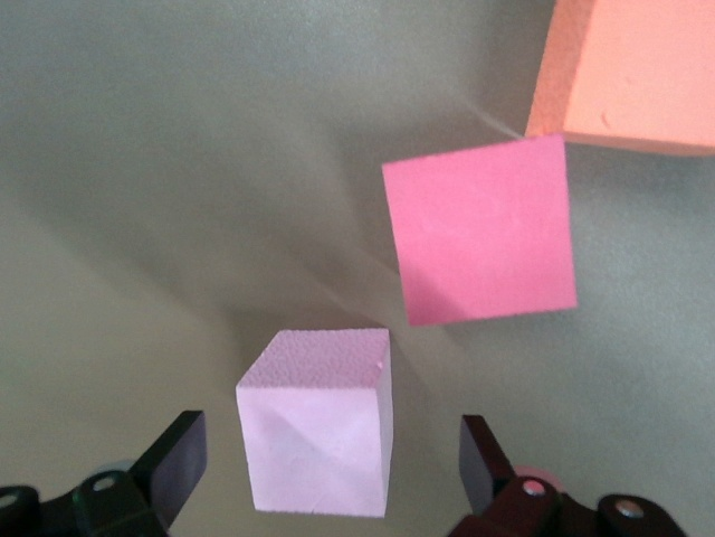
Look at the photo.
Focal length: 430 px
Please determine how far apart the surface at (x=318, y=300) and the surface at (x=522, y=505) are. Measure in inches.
5.7
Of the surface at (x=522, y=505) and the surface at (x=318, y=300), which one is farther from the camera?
surface at (x=318, y=300)
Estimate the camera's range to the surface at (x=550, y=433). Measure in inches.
9.0
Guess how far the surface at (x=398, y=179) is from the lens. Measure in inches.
5.8
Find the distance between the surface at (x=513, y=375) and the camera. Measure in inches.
8.7
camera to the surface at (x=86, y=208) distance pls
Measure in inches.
9.1
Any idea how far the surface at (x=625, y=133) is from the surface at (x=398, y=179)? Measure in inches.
2.8
